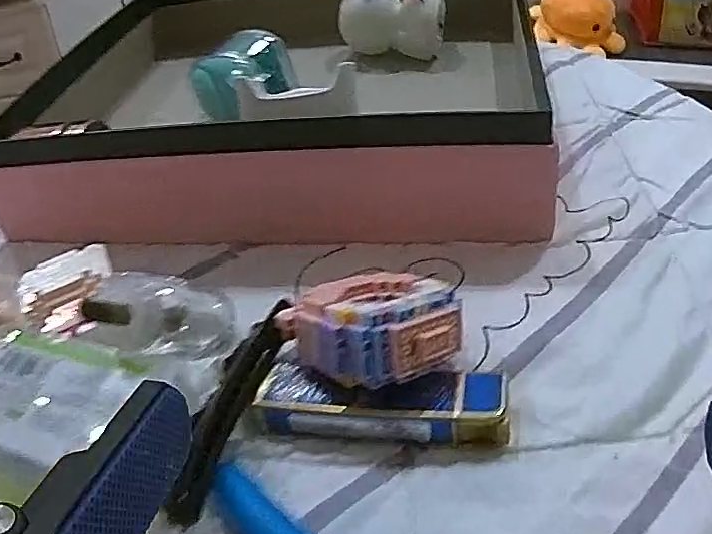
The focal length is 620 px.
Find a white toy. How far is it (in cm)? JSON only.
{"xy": [375, 22], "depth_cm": 37.5}
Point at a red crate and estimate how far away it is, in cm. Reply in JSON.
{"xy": [675, 8], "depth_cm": 111.8}
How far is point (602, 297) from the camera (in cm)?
22.2
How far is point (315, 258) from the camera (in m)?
0.25
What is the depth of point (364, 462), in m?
0.17
